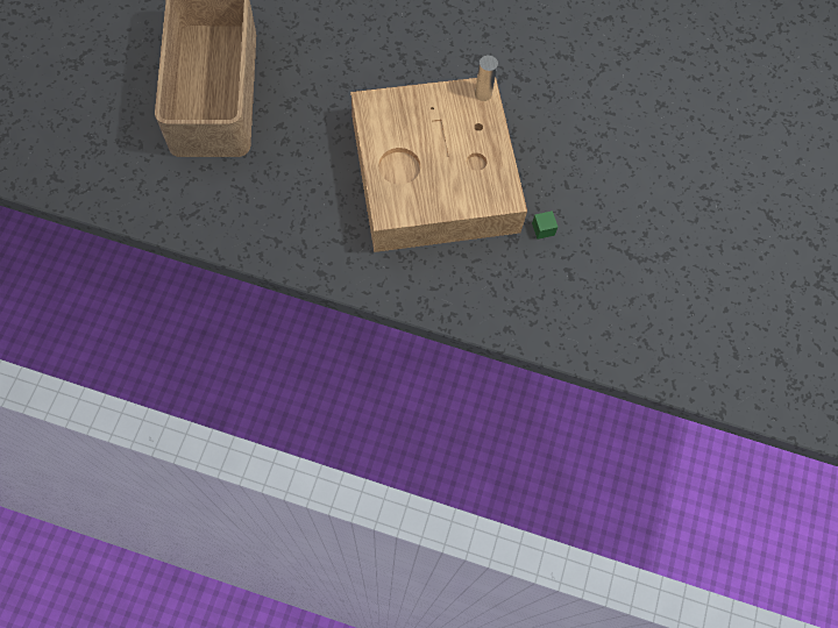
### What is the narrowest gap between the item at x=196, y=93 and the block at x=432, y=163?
5.2 in

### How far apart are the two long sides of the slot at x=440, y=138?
0.5 in

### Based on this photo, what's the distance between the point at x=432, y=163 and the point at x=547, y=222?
6.3 in

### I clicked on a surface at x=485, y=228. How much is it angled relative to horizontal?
90 deg

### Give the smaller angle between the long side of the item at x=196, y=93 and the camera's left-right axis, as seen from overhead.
89 deg

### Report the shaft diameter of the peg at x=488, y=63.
0.9 in

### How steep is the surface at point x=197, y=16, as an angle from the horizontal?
90 deg

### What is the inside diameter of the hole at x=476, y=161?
1.0 in

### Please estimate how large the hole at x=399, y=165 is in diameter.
2.0 in

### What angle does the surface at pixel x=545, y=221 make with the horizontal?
1 deg

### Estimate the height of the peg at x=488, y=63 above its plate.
2.4 in

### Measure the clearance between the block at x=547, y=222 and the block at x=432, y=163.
0.7 in

